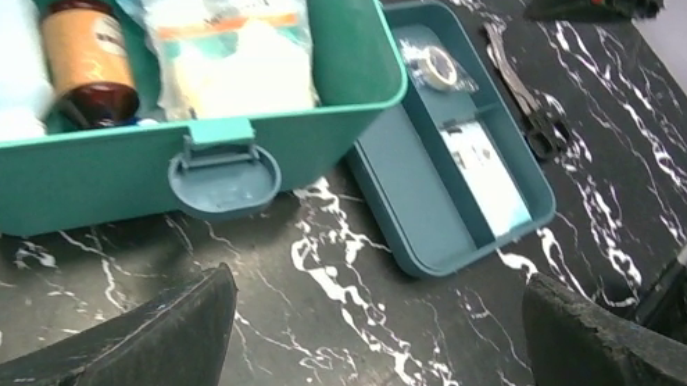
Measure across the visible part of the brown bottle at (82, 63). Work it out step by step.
Physical size ≈ 4.0 cm
Opposite edges: (52, 70), (125, 54)
Size in the image = sqrt((125 - 52)^2 + (70 - 54)^2) = 75 px
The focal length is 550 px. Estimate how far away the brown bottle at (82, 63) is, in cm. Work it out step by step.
Depth = focal length * physical size / size in the image = 550 * 4.0 / 75 = 29.3 cm
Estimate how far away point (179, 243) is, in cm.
33.4
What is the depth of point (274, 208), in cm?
37.0
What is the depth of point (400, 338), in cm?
37.8
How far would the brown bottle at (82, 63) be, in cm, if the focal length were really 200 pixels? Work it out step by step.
Depth = focal length * physical size / size in the image = 200 * 4.0 / 75 = 10.7 cm
